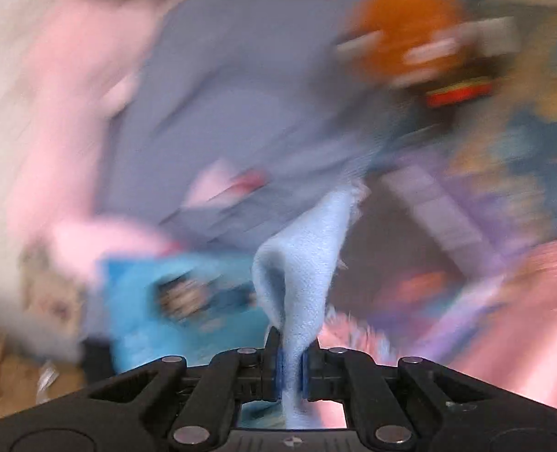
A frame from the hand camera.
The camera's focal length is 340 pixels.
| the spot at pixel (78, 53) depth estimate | 49 cm |
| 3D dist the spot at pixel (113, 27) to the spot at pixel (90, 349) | 81 cm |
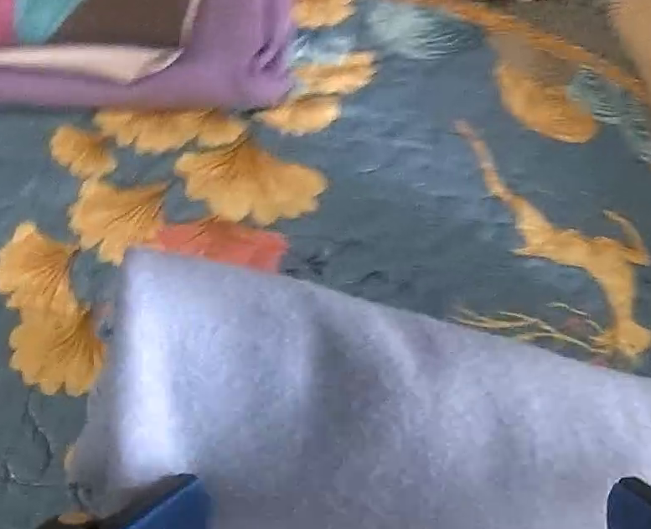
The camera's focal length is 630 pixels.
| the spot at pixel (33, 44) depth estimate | 23 cm |
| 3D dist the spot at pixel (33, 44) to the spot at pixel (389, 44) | 22 cm |
